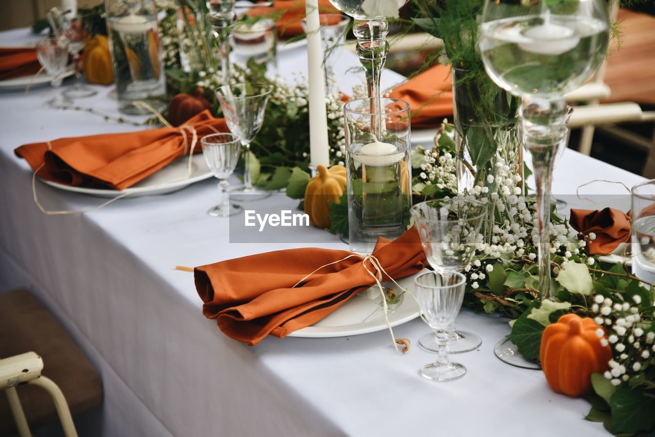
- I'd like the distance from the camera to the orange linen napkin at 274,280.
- about 1.253 metres
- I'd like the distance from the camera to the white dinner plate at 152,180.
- about 1.646 metres
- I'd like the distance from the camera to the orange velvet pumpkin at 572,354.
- about 1.073 metres
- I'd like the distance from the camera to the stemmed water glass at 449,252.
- about 1.160 metres
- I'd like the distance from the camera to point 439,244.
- about 1.157 metres
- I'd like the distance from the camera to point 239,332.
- about 1.207 metres
